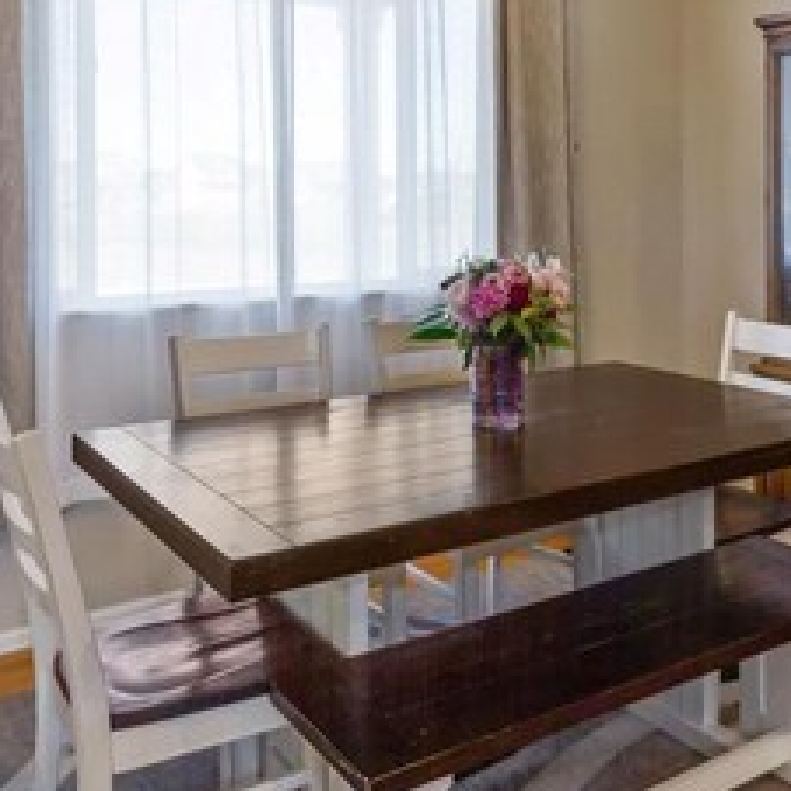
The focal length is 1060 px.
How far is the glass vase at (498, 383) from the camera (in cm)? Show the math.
Endpoints: (498, 345), (498, 431)
True size ≈ 18.3 cm
Size in pixels = 431 - 345 = 86 px
Depth = focal length * true size / size in pixels = 1060 * 18.3 / 86 = 225.6 cm
